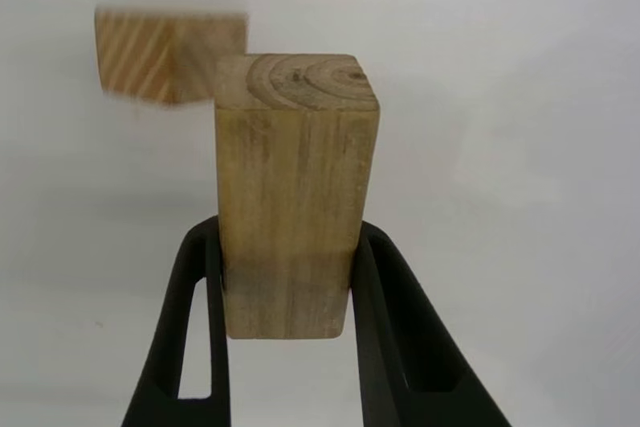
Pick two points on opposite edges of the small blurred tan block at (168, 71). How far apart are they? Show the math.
Actual size ≈ 2.6 cm
Edges: (167, 105), (171, 11)
Size in pixels = √((171 - 167)² + (105 - 11)²) = 94 px
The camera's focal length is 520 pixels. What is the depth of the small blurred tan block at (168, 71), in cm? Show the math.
Depth = focal length · actual size / size in pixels = 520 · 2.6 / 94 = 14.4 cm
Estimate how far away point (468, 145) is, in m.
0.197
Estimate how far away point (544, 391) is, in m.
0.267
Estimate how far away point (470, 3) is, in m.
0.172
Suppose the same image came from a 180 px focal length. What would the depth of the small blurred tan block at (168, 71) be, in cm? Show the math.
Depth = focal length · actual size / size in pixels = 180 · 2.6 / 94 = 5.0 cm
